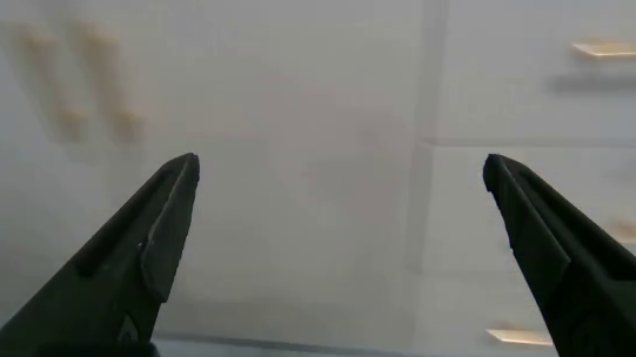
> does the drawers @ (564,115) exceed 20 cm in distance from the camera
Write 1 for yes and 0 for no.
1
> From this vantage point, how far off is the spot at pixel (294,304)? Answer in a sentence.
It's 66.3 cm away.
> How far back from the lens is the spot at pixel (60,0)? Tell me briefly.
Approximately 37.8 cm.
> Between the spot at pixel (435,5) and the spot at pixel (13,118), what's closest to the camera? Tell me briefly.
Closer: the spot at pixel (435,5)
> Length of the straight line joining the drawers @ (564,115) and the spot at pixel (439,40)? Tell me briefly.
Approximately 15.8 cm.
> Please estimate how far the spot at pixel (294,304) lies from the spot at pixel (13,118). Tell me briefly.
About 49.6 cm apart.
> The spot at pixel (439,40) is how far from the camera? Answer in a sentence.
It's roughly 36.1 cm from the lens.
